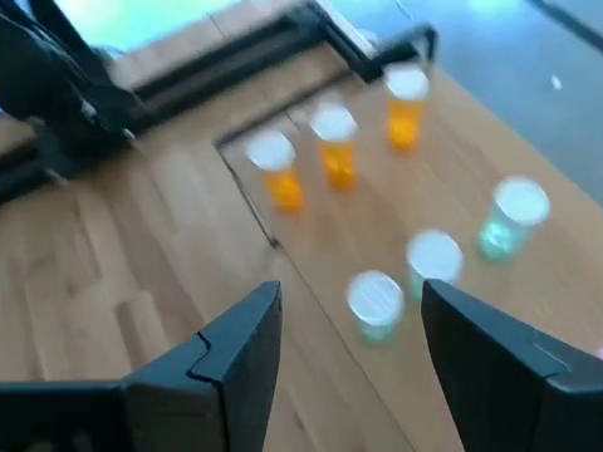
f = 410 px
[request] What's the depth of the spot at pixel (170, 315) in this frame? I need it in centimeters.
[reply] Approximately 44.1cm
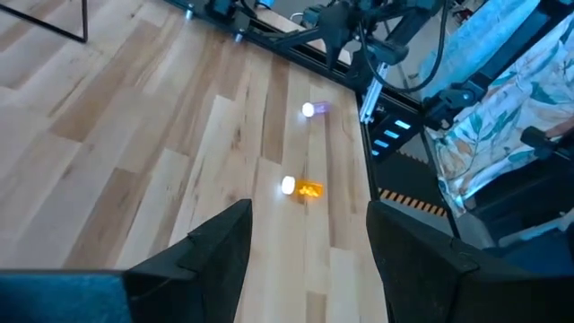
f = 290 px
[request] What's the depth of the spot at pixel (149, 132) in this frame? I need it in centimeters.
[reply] Approximately 40.5cm
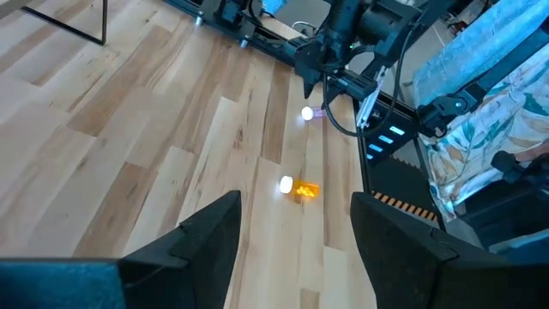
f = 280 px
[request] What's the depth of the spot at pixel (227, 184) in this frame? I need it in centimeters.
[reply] Approximately 41.8cm
